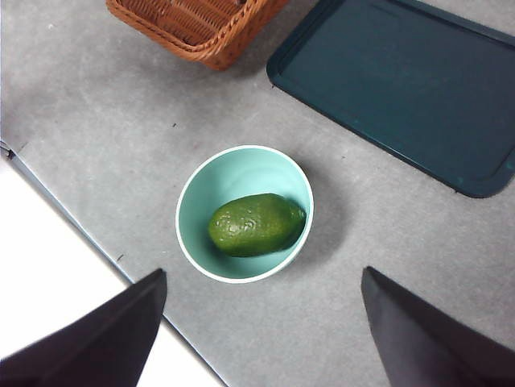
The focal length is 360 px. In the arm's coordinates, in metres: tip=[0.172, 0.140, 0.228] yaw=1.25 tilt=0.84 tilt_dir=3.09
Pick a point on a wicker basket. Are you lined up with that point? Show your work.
Wicker basket: pixel (202, 27)
Where the gripper would land, going straight down: (331, 327)
Offset right in the image ≈ -0.132 m
Offset up in the image ≈ 0.351 m
Image right, in the arm's axes = (cos(yaw), sin(yaw)) = (cos(1.25), sin(1.25)) = (0.315, 0.949)
Image up, in the arm's axes = (-sin(yaw), cos(yaw)) = (-0.949, 0.315)
Move = offset right * image right + offset up * image up = -0.132 * (0.315, 0.949) + 0.351 * (-0.949, 0.315) = (-0.375, -0.015) m
Goal = tip + move = (0.172, 0.140) + (-0.375, -0.015) = (-0.203, 0.125) m
Distance to move = sqrt((-0.375)^2 + (-0.015)^2) = 0.375 m
Lined up (within 0.02 m)? 0.375 >= 0.02, so no
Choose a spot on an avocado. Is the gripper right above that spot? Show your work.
Avocado: pixel (256, 225)
Where the gripper would land, going straight down: (331, 327)
Offset right in the image ≈ -0.050 m
Offset up in the image ≈ 0.075 m
Image right, in the arm's axes = (cos(yaw), sin(yaw)) = (cos(1.25), sin(1.25)) = (0.315, 0.949)
Image up, in the arm's axes = (-sin(yaw), cos(yaw)) = (-0.949, 0.315)
Move = offset right * image right + offset up * image up = -0.050 * (0.315, 0.949) + 0.075 * (-0.949, 0.315) = (-0.087, -0.024) m
Goal = tip + move = (0.172, 0.140) + (-0.087, -0.024) = (0.085, 0.116) m
Distance to move = sqrt((-0.087)^2 + (-0.024)^2) = 0.090 m
Lined up (within 0.02 m)? 0.090 >= 0.02, so no
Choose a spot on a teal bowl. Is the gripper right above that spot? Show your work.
Teal bowl: pixel (194, 188)
Where the gripper would land, going straight down: (331, 327)
Offset right in the image ≈ -0.107 m
Offset up in the image ≈ 0.113 m
Image right, in the arm's axes = (cos(yaw), sin(yaw)) = (cos(1.25), sin(1.25)) = (0.315, 0.949)
Image up, in the arm's axes = (-sin(yaw), cos(yaw)) = (-0.949, 0.315)
Move = offset right * image right + offset up * image up = -0.107 * (0.315, 0.949) + 0.113 * (-0.949, 0.315) = (-0.141, -0.066) m
Goal = tip + move = (0.172, 0.140) + (-0.141, -0.066) = (0.031, 0.074) m
Distance to move = sqrt((-0.141)^2 + (-0.066)^2) = 0.156 m
Lined up (within 0.02 m)? 0.156 >= 0.02, so no
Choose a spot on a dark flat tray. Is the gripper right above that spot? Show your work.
Dark flat tray: pixel (402, 81)
Where the gripper would land, going straight down: (331, 327)
Offset right in the image ≈ 0.088 m
Offset up in the image ≈ 0.232 m
Image right, in the arm's axes = (cos(yaw), sin(yaw)) = (cos(1.25), sin(1.25)) = (0.315, 0.949)
Image up, in the arm's axes = (-sin(yaw), cos(yaw)) = (-0.949, 0.315)
Move = offset right * image right + offset up * image up = 0.088 * (0.315, 0.949) + 0.232 * (-0.949, 0.315) = (-0.192, 0.157) m
Goal = tip + move = (0.172, 0.140) + (-0.192, 0.157) = (-0.020, 0.297) m
Distance to move = sqrt((-0.192)^2 + 0.157^2) = 0.248 m
Lined up (within 0.02 m)? 0.248 >= 0.02, so no
